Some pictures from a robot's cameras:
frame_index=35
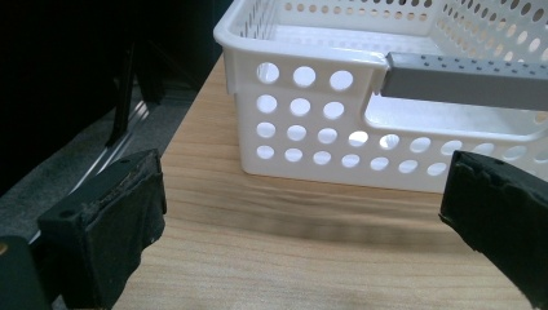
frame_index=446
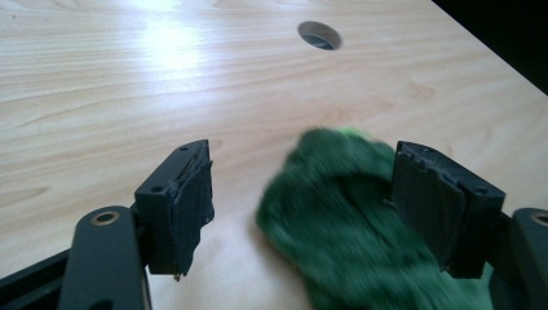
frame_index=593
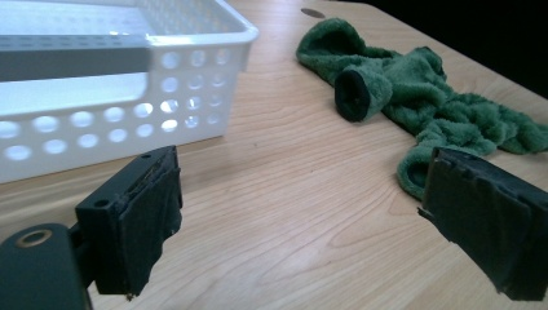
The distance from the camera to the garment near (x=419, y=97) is 11 inches.
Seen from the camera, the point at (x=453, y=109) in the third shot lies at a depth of 11 inches.
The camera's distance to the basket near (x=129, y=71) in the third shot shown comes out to 5 inches.
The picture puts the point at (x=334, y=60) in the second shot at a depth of 11 inches.
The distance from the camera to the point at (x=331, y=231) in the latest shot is 7 inches.
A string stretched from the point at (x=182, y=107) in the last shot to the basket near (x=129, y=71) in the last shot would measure 2 inches.
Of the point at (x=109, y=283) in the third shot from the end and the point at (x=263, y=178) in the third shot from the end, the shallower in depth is the point at (x=109, y=283) in the third shot from the end.
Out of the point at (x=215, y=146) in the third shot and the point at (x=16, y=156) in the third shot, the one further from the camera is the point at (x=215, y=146) in the third shot.
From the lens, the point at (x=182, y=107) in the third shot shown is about 7 inches away.
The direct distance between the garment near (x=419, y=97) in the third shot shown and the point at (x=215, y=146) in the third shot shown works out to 8 inches.
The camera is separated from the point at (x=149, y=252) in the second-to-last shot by 3 inches.
